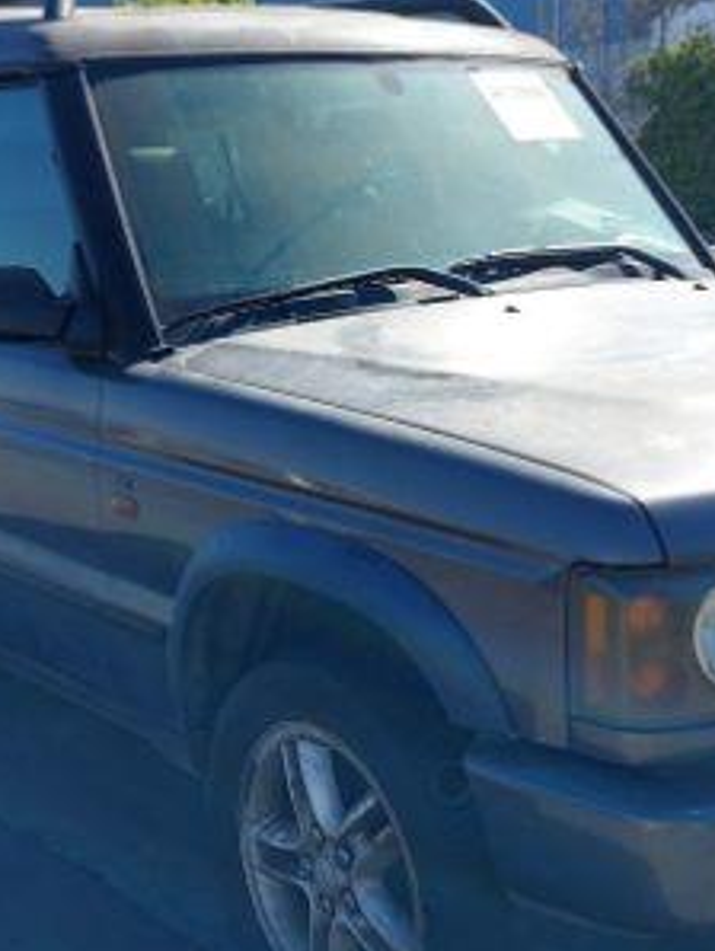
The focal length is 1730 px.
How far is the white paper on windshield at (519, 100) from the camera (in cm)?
453.5
